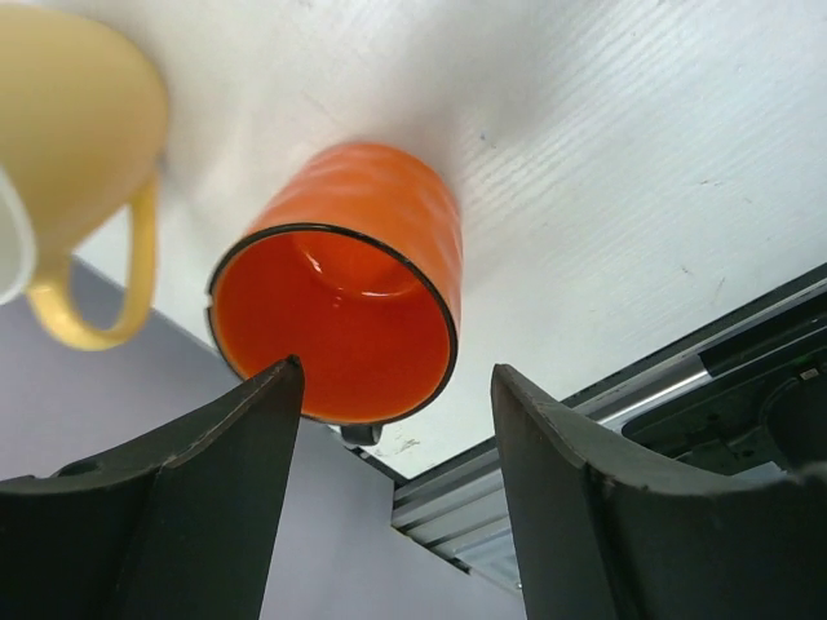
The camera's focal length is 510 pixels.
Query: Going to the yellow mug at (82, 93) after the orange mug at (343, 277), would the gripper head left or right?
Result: left
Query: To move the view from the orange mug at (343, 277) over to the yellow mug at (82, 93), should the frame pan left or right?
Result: left
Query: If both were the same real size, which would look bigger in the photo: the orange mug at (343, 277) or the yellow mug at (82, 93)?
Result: the yellow mug
